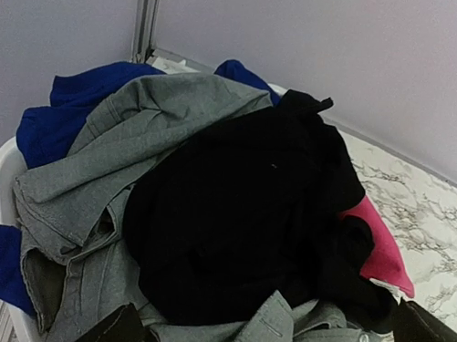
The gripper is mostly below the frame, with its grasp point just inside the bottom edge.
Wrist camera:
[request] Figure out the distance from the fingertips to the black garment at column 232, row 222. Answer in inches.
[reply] 4 in.
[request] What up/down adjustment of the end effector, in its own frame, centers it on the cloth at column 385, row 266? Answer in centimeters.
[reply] 13 cm down.
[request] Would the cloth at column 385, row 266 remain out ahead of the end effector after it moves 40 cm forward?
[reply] No.
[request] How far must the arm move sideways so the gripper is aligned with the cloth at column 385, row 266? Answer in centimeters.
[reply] 12 cm to the right.
